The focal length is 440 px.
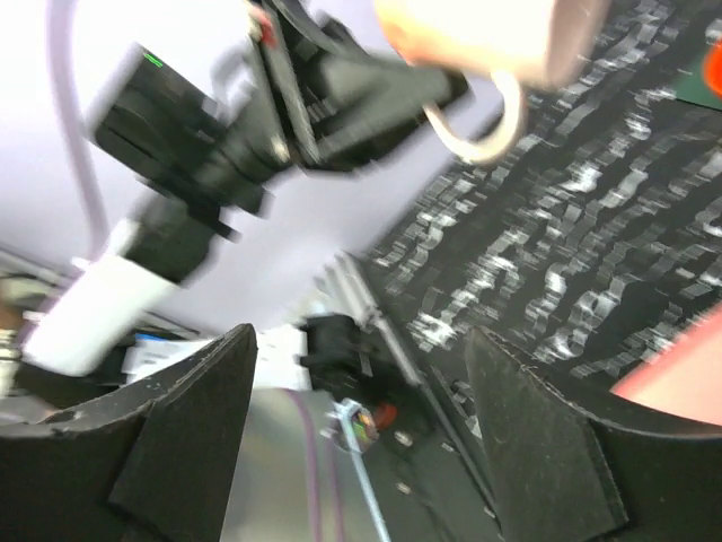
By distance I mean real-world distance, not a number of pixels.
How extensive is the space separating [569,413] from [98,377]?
1.666ft

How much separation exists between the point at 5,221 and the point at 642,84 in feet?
2.896

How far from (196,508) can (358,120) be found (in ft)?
0.652

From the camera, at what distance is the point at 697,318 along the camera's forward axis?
0.380m

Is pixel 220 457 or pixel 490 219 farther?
pixel 490 219

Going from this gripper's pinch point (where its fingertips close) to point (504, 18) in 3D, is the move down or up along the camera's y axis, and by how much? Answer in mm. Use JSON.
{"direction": "up", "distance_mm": 120}

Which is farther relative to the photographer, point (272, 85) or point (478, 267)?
point (478, 267)

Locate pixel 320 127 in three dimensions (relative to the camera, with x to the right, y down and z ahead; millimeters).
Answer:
(-25, -84, 249)

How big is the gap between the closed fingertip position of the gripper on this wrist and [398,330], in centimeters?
48.7

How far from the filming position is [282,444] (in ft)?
2.241

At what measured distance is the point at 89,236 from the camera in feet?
2.218

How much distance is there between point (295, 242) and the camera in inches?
30.76

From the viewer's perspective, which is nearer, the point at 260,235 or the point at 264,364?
the point at 264,364

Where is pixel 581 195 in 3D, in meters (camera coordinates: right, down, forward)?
(0.257, -0.095, 0.523)

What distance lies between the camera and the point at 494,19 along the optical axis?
17.4cm

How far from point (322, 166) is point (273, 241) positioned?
1.742 feet

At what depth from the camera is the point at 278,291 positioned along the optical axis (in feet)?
2.729

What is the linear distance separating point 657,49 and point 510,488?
64.6cm

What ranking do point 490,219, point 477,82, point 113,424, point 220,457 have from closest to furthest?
1. point 113,424
2. point 220,457
3. point 490,219
4. point 477,82

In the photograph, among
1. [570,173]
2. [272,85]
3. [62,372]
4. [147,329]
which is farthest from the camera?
[147,329]

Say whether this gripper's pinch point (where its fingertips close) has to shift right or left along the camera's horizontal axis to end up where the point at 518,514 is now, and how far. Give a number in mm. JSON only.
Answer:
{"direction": "right", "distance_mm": 37}

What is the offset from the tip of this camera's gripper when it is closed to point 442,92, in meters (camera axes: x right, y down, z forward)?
(0.039, -0.108, 0.062)

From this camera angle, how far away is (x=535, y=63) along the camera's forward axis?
0.576 ft

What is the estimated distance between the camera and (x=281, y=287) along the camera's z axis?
2.715 ft

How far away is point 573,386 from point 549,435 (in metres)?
0.014

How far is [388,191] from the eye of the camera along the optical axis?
772 millimetres

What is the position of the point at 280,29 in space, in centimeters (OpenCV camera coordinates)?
(-4.9, -14.1, 25.1)
